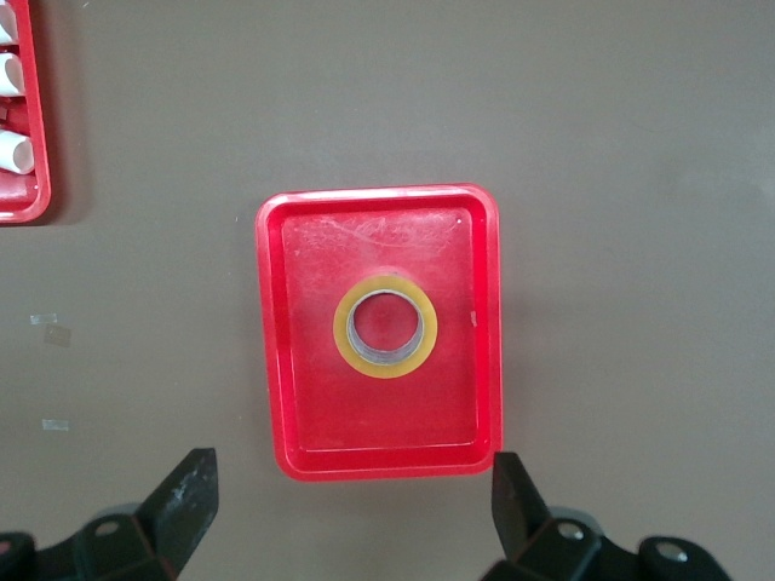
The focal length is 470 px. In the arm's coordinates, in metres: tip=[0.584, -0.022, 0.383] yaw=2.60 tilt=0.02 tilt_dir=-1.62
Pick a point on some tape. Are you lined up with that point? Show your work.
Tape: pixel (385, 327)
Going straight down, the gripper lands at: (382, 311)
Offset right in the picture: about 0.004 m
Offset up in the picture: about -0.018 m
Picture right, in the arm's axes = (cos(yaw), sin(yaw)) = (cos(2.60), sin(2.60)) = (-0.857, 0.516)
Picture up, in the arm's axes = (-sin(yaw), cos(yaw)) = (-0.516, -0.857)
Move = offset right * picture right + offset up * picture up = 0.004 * (-0.857, 0.516) + (-0.018) * (-0.516, -0.857) = (0.006, 0.017) m
Target = tip + move = (0.584, -0.022) + (0.006, 0.017) = (0.590, -0.005) m
Distance to move = sqrt(0.006^2 + 0.017^2) = 0.018 m
Lined up (within 0.02 m)? 0.018 < 0.02, so yes
